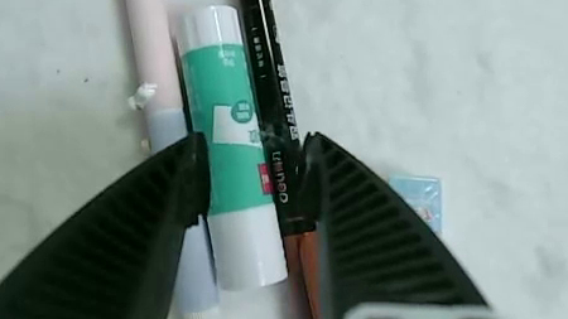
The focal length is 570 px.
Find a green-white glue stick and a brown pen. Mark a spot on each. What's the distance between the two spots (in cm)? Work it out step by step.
Green-white glue stick: pixel (227, 104), depth ≈ 16.9 cm
Brown pen: pixel (254, 1), depth ≈ 18.3 cm
Offset across the image ≈ 3.4 cm
Depth offset = 18.3 − 16.9 = 1.4 cm
Straight-line distance = √(offset across the image² + depth offset²) = √(3.4² + 1.4²) = 3.7 cm
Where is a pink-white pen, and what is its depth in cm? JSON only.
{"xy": [144, 15], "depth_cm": 18.5}
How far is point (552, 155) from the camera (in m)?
0.18
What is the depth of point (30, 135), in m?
0.18
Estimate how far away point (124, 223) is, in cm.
10.5
